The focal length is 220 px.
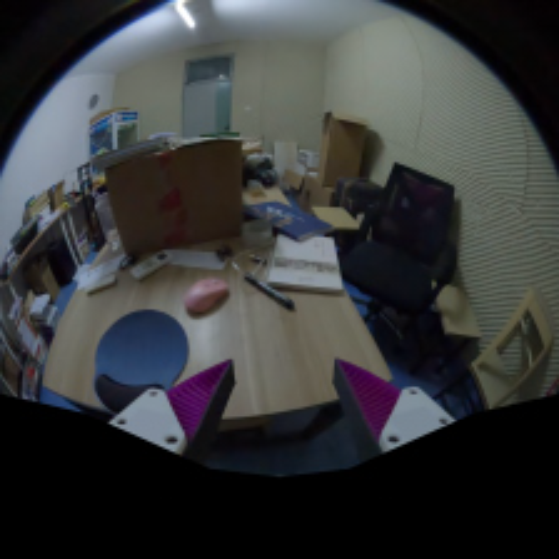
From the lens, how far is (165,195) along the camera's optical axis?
528 mm

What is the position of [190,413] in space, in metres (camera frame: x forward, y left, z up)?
(0.085, 0.044, -0.066)

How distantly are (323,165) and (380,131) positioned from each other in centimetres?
75.4

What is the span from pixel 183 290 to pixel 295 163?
10.482 feet

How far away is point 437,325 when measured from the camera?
1.248 m

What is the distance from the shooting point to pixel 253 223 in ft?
2.195

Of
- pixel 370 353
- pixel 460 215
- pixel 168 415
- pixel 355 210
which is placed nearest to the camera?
pixel 168 415

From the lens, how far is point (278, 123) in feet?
10.218

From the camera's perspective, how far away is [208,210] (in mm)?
608

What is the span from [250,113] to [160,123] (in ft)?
5.387

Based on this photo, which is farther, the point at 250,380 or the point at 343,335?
the point at 343,335

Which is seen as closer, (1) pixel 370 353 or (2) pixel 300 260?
(1) pixel 370 353

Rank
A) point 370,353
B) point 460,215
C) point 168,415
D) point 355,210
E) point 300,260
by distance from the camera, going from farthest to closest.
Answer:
point 355,210 > point 460,215 > point 300,260 > point 370,353 > point 168,415

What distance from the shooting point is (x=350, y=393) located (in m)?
0.110

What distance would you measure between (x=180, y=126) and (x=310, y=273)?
3.954 m

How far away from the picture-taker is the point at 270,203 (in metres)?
0.884

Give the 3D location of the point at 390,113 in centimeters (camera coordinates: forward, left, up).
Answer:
(138.8, -104.8, 156.6)

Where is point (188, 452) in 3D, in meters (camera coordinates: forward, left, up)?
(0.059, 0.037, -0.070)

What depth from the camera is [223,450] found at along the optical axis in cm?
74.5

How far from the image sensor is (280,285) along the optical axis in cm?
50.3

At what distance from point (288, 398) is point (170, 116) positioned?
429.7cm

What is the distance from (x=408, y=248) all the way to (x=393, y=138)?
3.832 feet

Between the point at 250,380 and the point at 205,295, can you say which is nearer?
the point at 250,380
